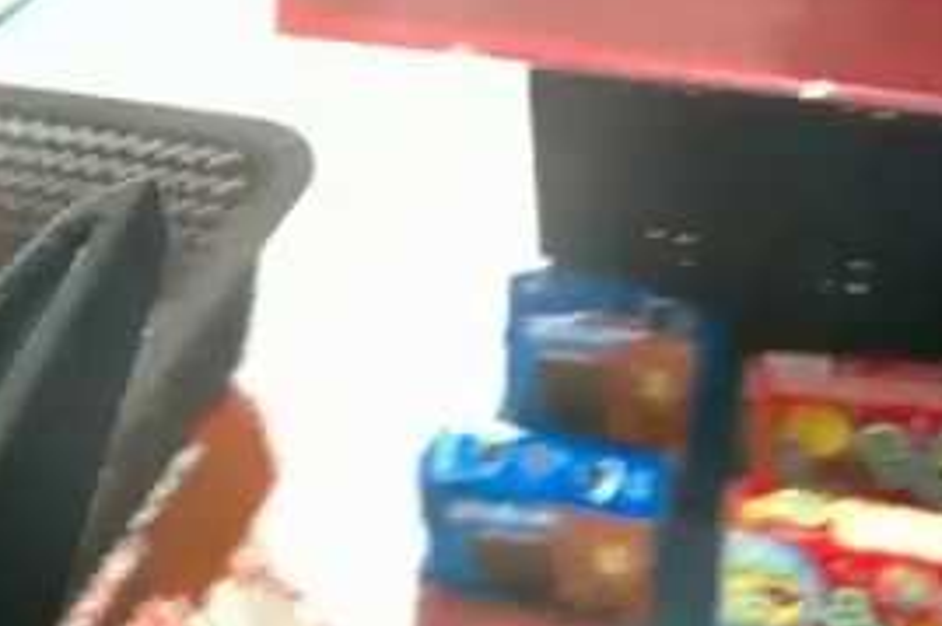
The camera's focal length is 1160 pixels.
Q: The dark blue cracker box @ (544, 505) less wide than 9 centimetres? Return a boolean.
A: False
